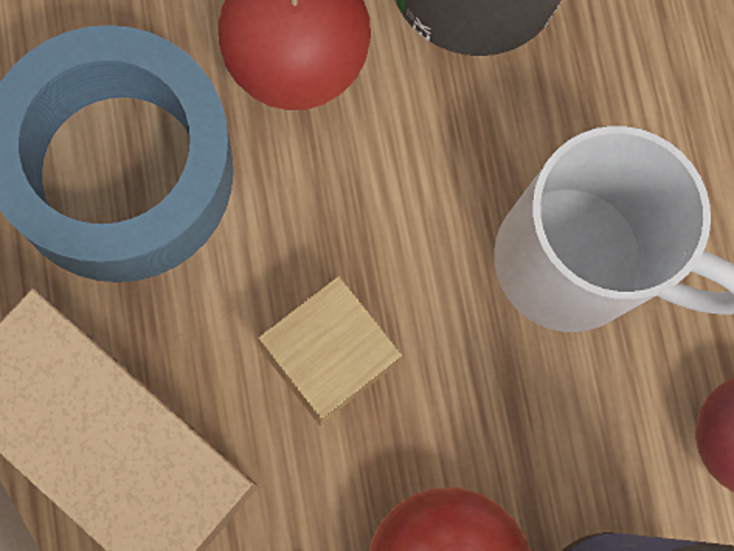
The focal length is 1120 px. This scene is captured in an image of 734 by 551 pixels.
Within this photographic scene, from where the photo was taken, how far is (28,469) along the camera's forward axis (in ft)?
1.401

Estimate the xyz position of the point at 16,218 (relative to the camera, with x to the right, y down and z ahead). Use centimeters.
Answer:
(-15.3, -2.5, 48.3)

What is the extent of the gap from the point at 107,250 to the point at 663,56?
292mm

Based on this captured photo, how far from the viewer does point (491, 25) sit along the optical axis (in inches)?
20.52

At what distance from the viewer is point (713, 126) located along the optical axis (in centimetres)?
56.3

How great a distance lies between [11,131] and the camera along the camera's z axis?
49.1 centimetres

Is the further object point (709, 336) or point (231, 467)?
point (709, 336)

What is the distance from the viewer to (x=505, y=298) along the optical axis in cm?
54.0

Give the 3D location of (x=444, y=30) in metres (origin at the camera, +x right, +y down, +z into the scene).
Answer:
(0.037, -0.117, 0.537)

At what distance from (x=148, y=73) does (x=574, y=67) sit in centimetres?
21.2

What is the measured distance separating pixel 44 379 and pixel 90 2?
8.49 inches

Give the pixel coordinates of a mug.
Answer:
[612,235]

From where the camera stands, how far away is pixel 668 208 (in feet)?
1.630

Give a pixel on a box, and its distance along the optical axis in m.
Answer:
(96, 441), 0.431 m

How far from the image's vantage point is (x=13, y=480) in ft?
1.666

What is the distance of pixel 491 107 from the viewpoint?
0.558m

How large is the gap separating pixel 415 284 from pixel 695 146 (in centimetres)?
15.6
